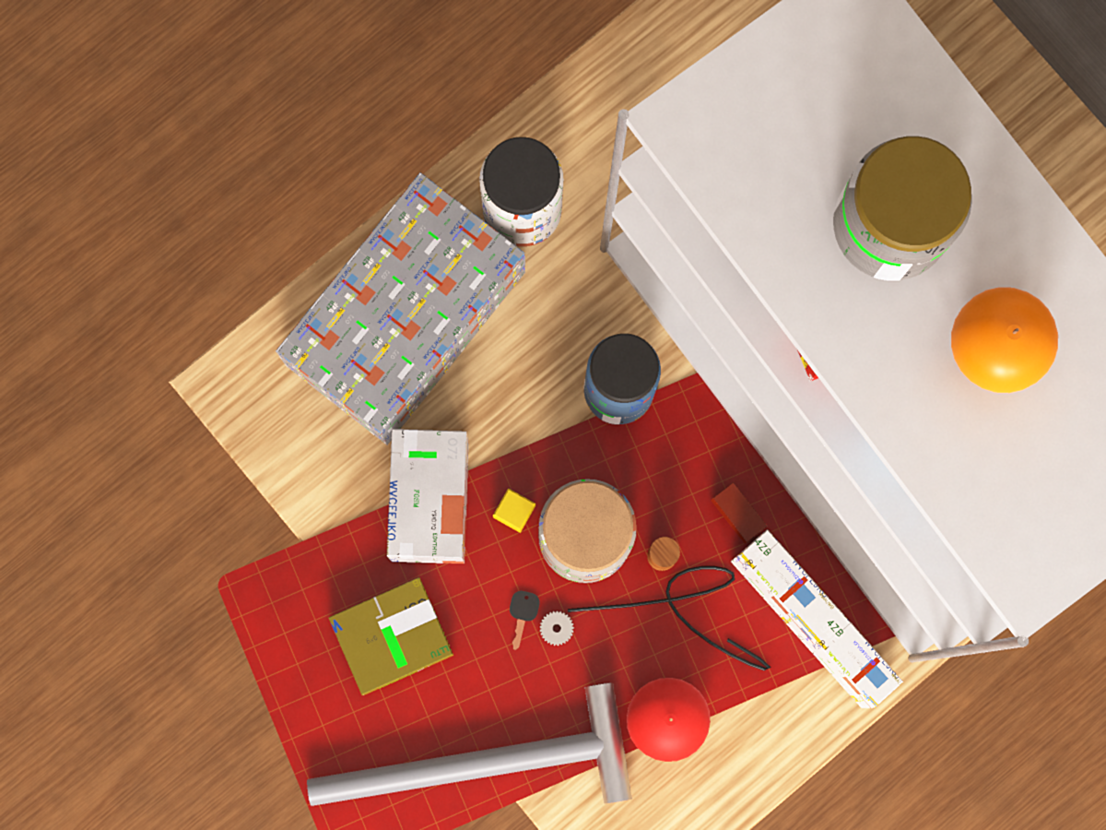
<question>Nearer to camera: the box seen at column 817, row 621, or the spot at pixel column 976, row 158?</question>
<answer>spot at pixel column 976, row 158</answer>
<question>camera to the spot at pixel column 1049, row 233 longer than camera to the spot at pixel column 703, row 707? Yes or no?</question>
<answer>no</answer>
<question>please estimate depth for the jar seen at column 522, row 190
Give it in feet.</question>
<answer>7.0</answer>
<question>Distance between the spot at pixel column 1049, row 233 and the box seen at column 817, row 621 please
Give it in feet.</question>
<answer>1.7</answer>
